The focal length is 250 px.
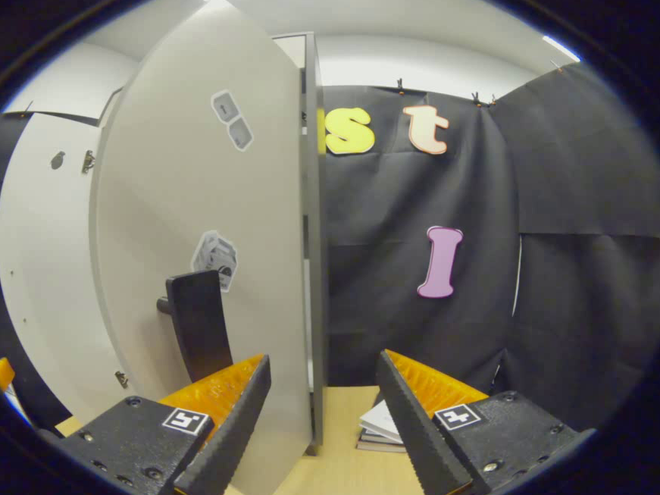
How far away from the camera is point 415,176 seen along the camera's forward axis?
84.8 cm

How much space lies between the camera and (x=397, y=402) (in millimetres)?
95

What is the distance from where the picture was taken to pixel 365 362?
0.845m

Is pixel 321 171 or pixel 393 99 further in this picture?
pixel 393 99

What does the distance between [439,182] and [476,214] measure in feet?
0.654

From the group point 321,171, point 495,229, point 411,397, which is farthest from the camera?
point 495,229

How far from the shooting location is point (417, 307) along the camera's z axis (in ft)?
2.726

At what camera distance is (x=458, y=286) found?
80.9 cm

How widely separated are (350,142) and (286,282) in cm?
79.3

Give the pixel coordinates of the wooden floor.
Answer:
(344, 476)

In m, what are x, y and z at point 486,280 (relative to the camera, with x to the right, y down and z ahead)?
(0.610, 0.130, 0.786)

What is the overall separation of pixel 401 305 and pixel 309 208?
0.674 metres

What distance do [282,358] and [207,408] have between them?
216 mm

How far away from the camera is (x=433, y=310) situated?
32.39 inches

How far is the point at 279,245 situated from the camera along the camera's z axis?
0.880 feet

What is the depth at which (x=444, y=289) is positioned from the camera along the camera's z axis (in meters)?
0.819

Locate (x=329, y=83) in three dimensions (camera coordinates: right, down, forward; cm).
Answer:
(1.4, -89.3, 89.7)

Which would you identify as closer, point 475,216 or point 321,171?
point 321,171
